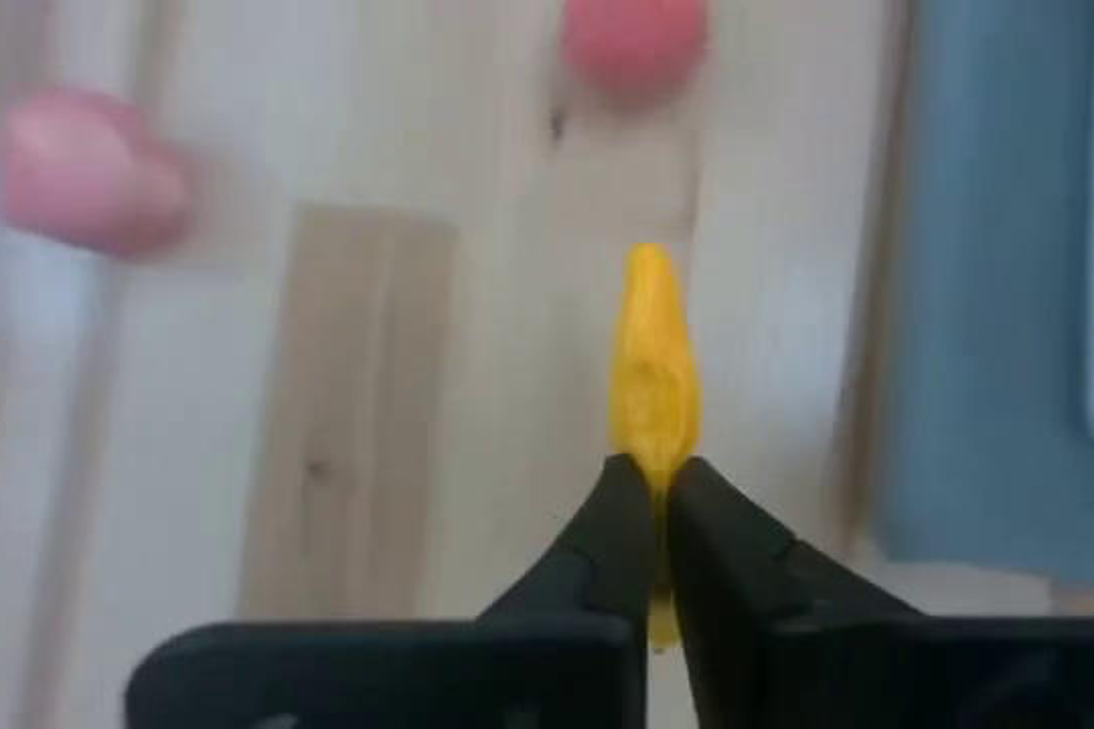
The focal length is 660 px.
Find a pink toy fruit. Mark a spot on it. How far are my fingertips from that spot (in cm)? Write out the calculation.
Where the fingertips would meet: pixel (655, 480), depth ≈ 10.9 cm
Pink toy fruit: pixel (92, 173), depth ≈ 12.4 cm
Forward = object depth - fingertip depth = 12.4 - 10.9 = 1.5 cm
Right of the fingertips ≈ -10.6 cm
Down from the fingertips ≈ -5.6 cm
Straight-line distance = √(forward² + right² + down²) = √(1.5² + (-10.6)² + (-5.6)²) = 12.1 cm
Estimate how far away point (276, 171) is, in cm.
14.5
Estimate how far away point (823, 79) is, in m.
0.15
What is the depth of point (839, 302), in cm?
14.4
